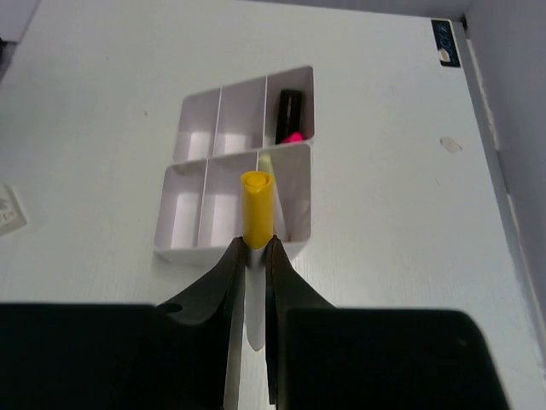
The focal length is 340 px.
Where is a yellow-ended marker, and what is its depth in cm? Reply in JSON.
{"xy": [257, 184], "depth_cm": 12.2}
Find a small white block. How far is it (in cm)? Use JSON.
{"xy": [12, 218], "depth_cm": 39.1}
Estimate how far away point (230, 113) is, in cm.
41.3
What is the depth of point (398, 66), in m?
0.538
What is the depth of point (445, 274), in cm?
41.1
